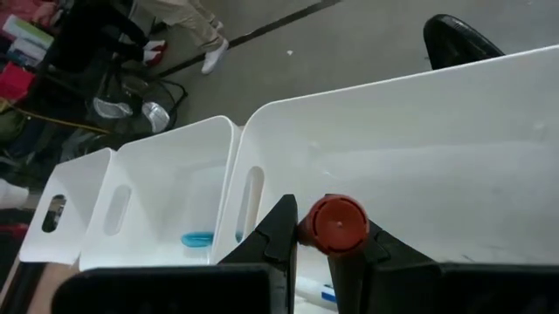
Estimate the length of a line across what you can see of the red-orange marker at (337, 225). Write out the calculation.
Physical span ≈ 1.4 cm
Edge pixels: (320, 249), (355, 201)
Apparent span = √((355 − 320)² + (249 − 201)²) = 59 px
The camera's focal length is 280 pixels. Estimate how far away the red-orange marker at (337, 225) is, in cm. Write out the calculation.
Distance = focal length × physical span / apparent span = 280 × 1.4 / 59 = 6.6 cm
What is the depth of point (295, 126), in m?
0.216
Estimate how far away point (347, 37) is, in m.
1.473
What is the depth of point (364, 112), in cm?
18.5
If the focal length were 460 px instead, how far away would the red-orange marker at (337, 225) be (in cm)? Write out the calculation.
Distance = focal length × physical span / apparent span = 460 × 1.4 / 59 = 10.9 cm
